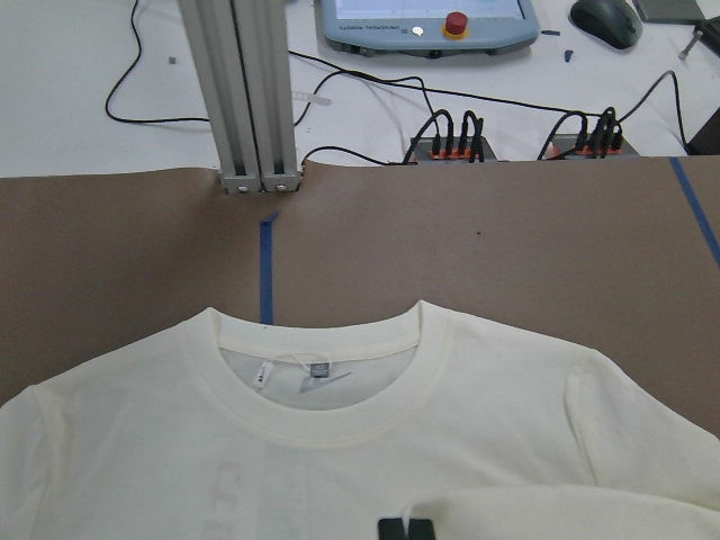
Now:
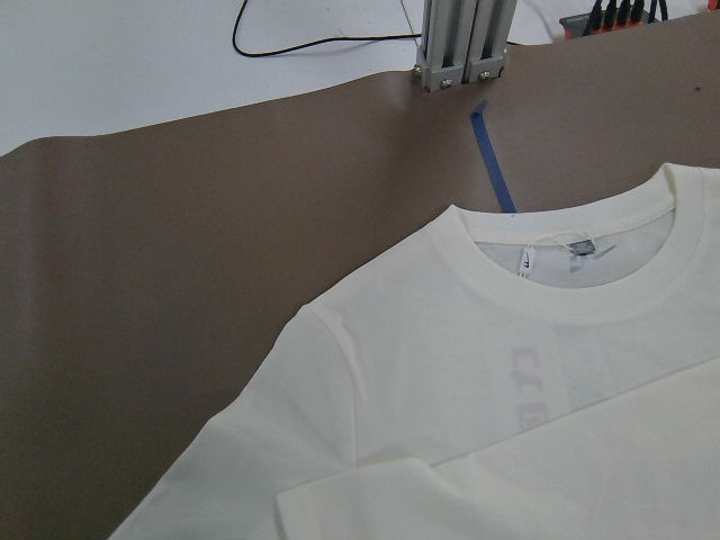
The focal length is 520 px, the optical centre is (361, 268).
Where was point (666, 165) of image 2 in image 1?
[421, 303]
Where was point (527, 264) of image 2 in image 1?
[260, 378]
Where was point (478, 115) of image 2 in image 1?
[268, 223]
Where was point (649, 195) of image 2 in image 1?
[399, 327]
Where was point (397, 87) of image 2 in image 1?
[199, 184]
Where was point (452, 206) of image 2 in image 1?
[210, 308]
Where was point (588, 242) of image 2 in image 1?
[327, 365]
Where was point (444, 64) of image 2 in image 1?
[238, 173]
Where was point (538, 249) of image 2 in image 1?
[277, 364]
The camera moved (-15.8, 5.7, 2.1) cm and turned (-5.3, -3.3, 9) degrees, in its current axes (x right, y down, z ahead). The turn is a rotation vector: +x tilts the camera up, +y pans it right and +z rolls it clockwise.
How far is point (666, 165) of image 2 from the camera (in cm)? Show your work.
Same point in image 1: (421, 303)
Lens distortion: small
Without the rotation = (421, 303) rotated by (5.3, 3.3, -9) degrees = (452, 243)
Disparity in x = 452 - 666 = -214 px
Pixels from centre = 452 - 361 = 91 px
Depth = (focal length * move right - pixels from centre * move ahead) / disparity = (520 * (-15.8) - 91 * 2.1) / (-214) = (-8216 - 191.1) / (-214) = -8407.1 / (-214) = 39.3 cm
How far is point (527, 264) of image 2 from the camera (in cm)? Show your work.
Same point in image 1: (260, 378)
Lens distortion: small
Without the rotation = (260, 378) rotated by (5.3, 3.3, -9) degrees = (306, 340)
Disparity in x = 306 - 527 = -221 px
Pixels from centre = 306 - 361 = -55 px
Depth = (focal length * move right - pixels from centre * move ahead) / disparity = (520 * (-15.8) - (-55) * 2.1) / (-221) = (-8216 - (-115.5)) / (-221) = -8100.5 / (-221) = 36.7 cm
